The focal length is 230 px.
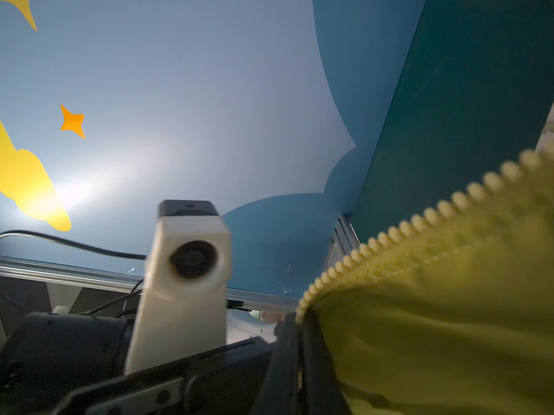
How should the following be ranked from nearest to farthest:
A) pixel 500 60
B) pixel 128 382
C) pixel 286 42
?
1. pixel 128 382
2. pixel 500 60
3. pixel 286 42

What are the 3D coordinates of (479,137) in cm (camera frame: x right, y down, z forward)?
(21.0, -6.7, 22.2)

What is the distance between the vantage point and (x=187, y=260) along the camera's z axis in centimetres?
10.6

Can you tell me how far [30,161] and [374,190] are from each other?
0.735 m

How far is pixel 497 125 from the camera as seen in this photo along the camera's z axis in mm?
204

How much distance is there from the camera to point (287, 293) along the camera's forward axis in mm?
708

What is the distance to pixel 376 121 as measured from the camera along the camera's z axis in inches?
19.03

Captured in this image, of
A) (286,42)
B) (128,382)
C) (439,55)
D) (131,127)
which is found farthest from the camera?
(131,127)

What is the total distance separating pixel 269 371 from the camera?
2.73 inches

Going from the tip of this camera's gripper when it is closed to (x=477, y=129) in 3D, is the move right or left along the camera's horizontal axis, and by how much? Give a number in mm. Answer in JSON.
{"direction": "right", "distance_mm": 205}

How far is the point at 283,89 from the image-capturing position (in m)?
0.465

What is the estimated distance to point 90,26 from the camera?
43.1 centimetres

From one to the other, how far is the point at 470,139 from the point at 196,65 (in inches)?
18.43

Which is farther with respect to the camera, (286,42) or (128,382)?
(286,42)

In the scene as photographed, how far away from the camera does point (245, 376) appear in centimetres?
12.1

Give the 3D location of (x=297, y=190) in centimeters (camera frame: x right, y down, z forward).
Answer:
(5.3, -4.0, 56.3)

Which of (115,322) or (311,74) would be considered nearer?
(115,322)

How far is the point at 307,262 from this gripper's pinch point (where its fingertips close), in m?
0.574

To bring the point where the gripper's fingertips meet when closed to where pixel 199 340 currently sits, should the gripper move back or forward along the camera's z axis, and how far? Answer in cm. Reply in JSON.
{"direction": "forward", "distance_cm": 3.6}

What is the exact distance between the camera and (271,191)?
1.856ft

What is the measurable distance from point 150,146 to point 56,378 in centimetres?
46.4

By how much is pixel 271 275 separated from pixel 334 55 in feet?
1.752

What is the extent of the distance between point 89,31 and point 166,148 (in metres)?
0.226

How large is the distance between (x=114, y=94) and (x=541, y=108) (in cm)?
63.9

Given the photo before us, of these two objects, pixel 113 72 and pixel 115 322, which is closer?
pixel 115 322

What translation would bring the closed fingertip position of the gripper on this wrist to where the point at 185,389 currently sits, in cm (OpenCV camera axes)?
(-4.7, 3.2, 1.6)

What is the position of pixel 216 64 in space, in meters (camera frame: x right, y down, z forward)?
(-0.118, -0.264, 0.450)
